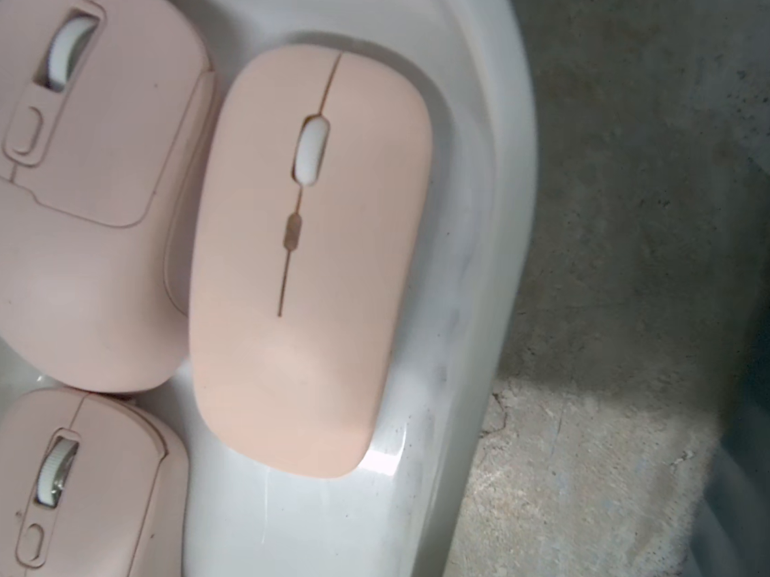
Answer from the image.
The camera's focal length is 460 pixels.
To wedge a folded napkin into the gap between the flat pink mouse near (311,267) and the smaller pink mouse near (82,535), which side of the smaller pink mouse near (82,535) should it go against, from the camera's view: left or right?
Right.
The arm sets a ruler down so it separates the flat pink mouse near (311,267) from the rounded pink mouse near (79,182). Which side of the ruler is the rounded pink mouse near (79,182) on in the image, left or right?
Left.
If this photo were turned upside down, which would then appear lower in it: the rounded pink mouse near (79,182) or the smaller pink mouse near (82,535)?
The rounded pink mouse.
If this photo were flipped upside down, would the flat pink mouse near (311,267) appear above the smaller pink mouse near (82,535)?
No.
